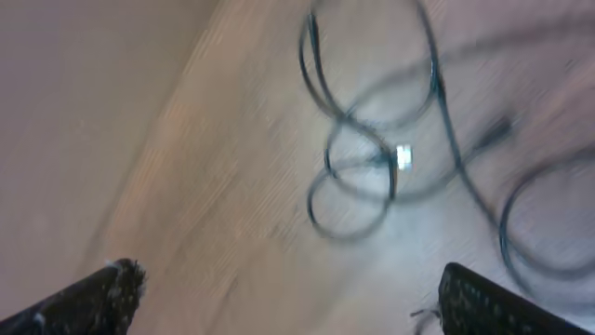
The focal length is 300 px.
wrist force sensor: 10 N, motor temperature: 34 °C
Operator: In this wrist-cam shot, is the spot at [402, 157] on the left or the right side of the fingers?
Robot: right
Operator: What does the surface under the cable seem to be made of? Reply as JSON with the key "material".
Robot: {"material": "wood or a wood-look laminate"}
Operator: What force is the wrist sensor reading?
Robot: The wrist force sensor reads 10 N.
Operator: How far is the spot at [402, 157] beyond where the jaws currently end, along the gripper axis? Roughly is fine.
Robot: ~22cm
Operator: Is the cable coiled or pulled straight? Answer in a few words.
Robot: Loosely looped, not straight.
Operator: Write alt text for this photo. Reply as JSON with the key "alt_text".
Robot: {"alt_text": "A blurry view from a gripper camera of a thin dark cable lying in loops on a brownish surface, with the gripper's dark fingertips at the bottom edge."}
